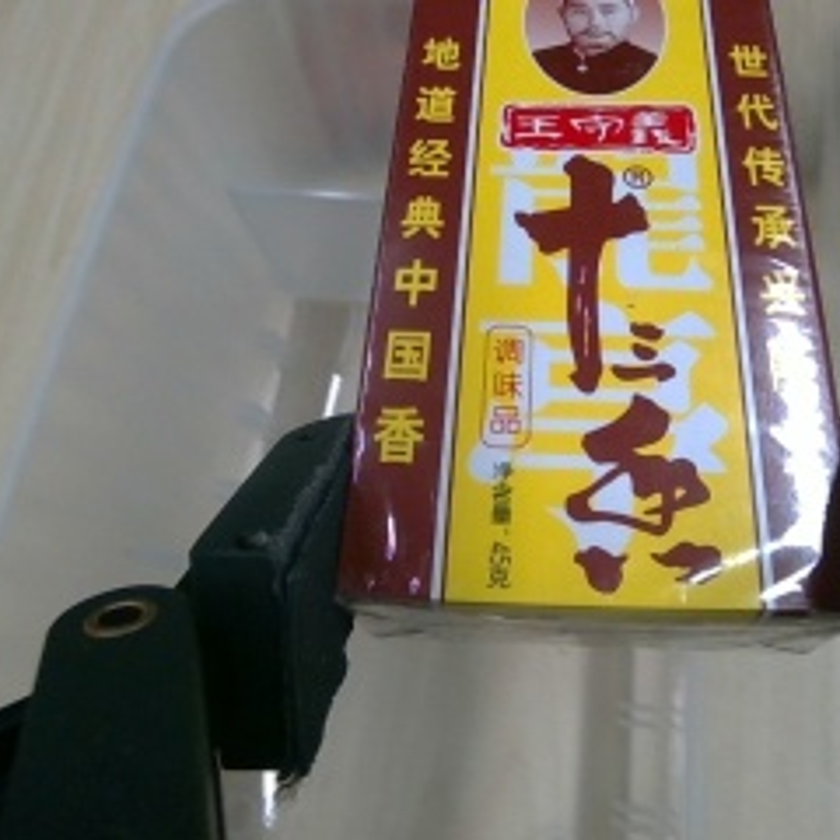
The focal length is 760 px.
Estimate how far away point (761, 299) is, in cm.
9.5
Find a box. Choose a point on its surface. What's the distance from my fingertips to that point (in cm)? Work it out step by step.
Where the fingertips would meet: pixel (586, 471), depth ≈ 11.4 cm
Box: pixel (596, 491), depth ≈ 8.6 cm
Forward = object depth - fingertip depth = 8.6 - 11.4 = -2.8 cm
Right of the fingertips ≈ -0.1 cm
Down from the fingertips ≈ 0.1 cm
Straight-line distance = sqrt(forward^2 + right^2 + down^2) = sqrt((-2.8)^2 + (-0.1)^2 + 0.1^2) = 2.8 cm
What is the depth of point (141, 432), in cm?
18.9
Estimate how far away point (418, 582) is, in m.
0.08
